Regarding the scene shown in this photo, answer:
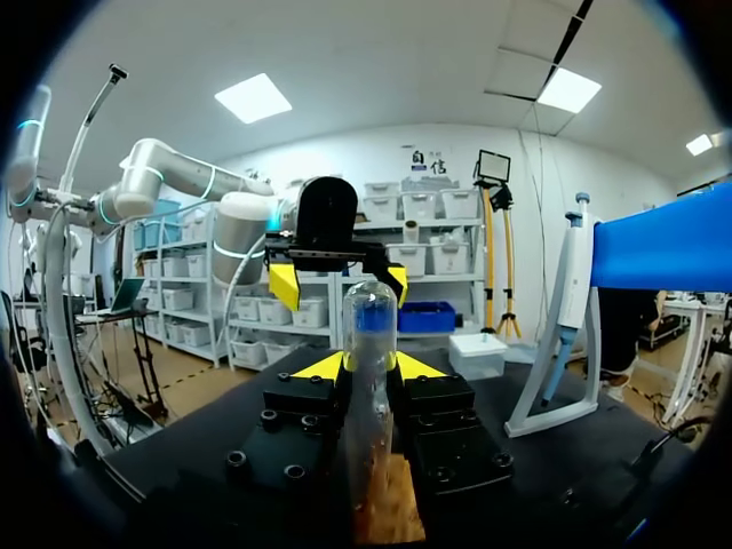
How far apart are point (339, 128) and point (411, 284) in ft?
6.253

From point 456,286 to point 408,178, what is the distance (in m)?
1.176

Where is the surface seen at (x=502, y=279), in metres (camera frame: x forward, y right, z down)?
(2.079, 1.270, 0.122)

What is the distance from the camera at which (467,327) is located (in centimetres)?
173.5

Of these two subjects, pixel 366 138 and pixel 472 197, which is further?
pixel 366 138

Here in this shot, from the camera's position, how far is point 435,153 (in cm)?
229.1

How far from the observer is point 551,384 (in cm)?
17.0

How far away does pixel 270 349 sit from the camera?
197.2 centimetres

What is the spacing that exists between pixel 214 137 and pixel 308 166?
131.9 centimetres

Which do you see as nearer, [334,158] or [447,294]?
[447,294]

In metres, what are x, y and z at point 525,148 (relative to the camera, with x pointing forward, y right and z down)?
(2.095, 1.768, -1.359)

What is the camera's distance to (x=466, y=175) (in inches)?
87.68

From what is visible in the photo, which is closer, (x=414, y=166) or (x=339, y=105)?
(x=339, y=105)

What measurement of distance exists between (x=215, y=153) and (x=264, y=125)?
40.39 inches

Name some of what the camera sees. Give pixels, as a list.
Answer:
- test tube (368, 376)

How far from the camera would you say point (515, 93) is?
1.523 metres

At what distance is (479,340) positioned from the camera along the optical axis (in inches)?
19.06

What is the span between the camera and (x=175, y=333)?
223.8cm
